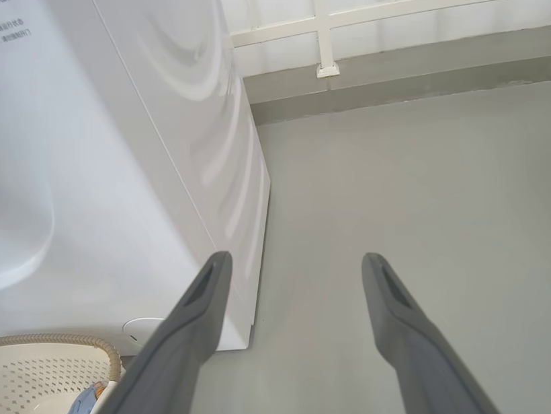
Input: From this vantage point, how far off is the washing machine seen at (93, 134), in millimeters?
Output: About 260 millimeters
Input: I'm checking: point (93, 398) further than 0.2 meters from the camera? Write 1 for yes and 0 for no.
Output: 1
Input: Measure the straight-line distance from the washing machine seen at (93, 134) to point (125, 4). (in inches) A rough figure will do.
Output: About 5 inches
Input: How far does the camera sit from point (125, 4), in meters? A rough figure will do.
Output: About 0.29 meters
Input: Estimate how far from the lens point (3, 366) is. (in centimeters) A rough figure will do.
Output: About 47 centimeters
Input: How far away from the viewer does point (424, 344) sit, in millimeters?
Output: About 69 millimeters
